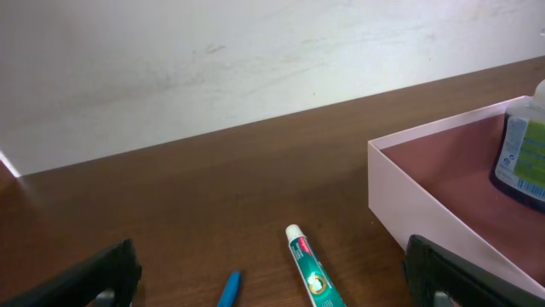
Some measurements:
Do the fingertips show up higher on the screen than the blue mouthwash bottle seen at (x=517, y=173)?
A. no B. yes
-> A
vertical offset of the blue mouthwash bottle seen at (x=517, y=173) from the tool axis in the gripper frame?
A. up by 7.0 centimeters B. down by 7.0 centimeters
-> B
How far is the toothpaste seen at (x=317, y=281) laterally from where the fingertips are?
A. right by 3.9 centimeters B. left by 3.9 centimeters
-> A
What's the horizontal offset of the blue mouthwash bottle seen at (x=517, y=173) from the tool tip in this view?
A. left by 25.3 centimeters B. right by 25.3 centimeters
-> B
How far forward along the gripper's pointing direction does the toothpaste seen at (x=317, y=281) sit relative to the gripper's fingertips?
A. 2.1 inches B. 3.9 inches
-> B
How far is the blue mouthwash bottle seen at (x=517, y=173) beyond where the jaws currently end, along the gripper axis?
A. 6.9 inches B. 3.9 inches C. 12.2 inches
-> A
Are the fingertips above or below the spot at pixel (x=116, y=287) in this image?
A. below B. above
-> B
